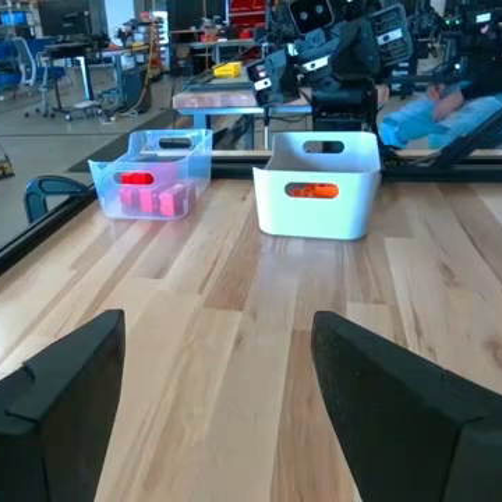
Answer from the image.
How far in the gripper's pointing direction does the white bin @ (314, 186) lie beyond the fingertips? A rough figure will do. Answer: I'd say 0.40 m.
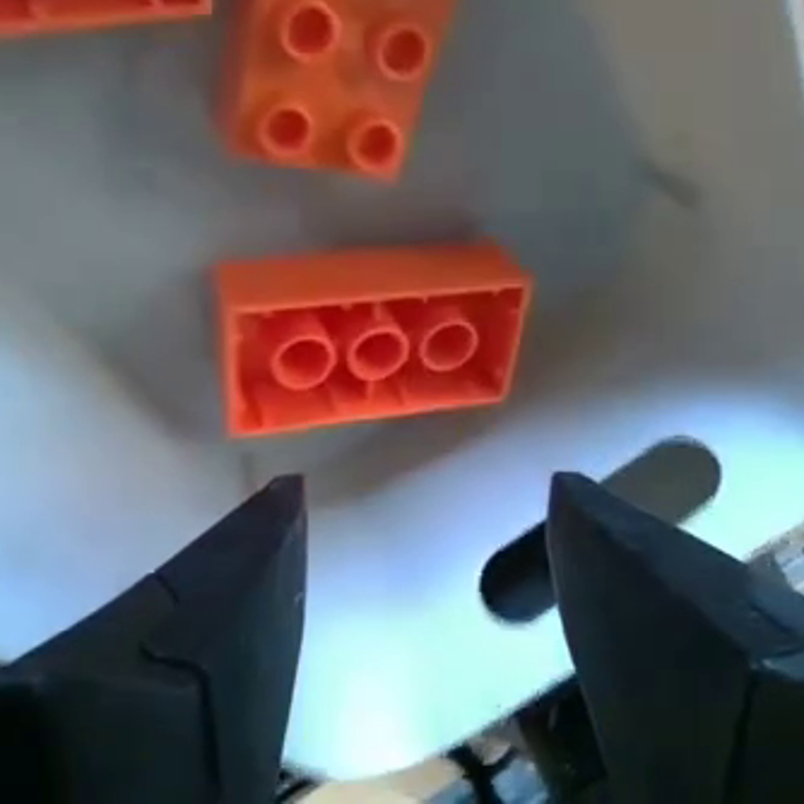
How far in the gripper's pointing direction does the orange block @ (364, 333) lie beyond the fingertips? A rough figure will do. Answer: I'd say 0.06 m.
